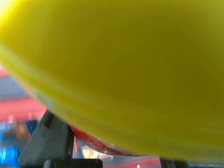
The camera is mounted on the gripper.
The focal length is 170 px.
Operator: What's the as-the-crow-flies distance from the point at (x=5, y=89) to the point at (x=0, y=80)?
(A) 6.5 centimeters (B) 13.7 centimeters (C) 28.8 centimeters (D) 3.1 centimeters
Robot: D
Operator: What's the as-the-crow-flies distance from the point at (x=31, y=110) to the point at (x=29, y=125)?
(A) 34.1 centimeters (B) 52.0 centimeters
Robot: A
Operator: What's the as-the-crow-flies distance from the point at (x=18, y=136) to the point at (x=3, y=81)?
(A) 37.1 centimeters (B) 53.1 centimeters
Robot: A
Operator: How much more distant than the point at (x=5, y=89) is the point at (x=18, y=136)?
(A) 14.4 centimeters (B) 6.9 centimeters (C) 30.0 centimeters
Robot: C
Operator: camera distance: the point at (x=0, y=80) less than the point at (x=29, y=125)?
(A) Yes (B) No
Robot: A
Operator: What's the range from the camera to the point at (x=3, y=81)?
(A) 46.7 centimeters (B) 103.3 centimeters (C) 69.4 centimeters (D) 31.4 centimeters
Robot: D
Operator: What's the camera depth reading for the point at (x=24, y=104)?
(A) 122.9 centimeters (B) 59.1 centimeters (C) 13.7 centimeters (D) 28.4 centimeters
Robot: D
